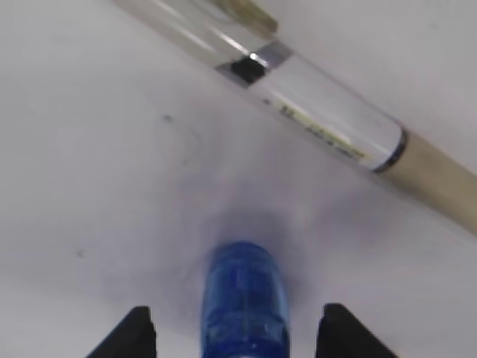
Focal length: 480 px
**Question:** Quick one: gripper-relative move to the pen at column 356, row 139, all three components? Report lengths in cm. Answer in a sentence.
**Answer:** The arm brings its fingertips to the pen at column 356, row 139 by translating the gripper 2.6 cm to the right, 4.6 cm up and 0.1 cm forward.

**Question:** Quick one: lateral offset from the jaws to the blue pencil sharpener at column 243, row 331? Report lengths in cm. Answer in a sentence.
**Answer:** The lateral offset of the blue pencil sharpener at column 243, row 331 from the gripper fingertips is 0.2 cm to the right.

